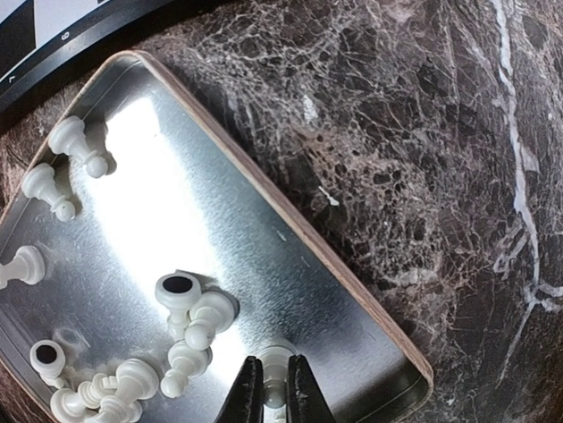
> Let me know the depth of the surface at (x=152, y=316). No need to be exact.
roughly 11 centimetres
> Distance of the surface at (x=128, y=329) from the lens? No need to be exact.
roughly 11 centimetres
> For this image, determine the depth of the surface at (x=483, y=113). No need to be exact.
roughly 9 centimetres
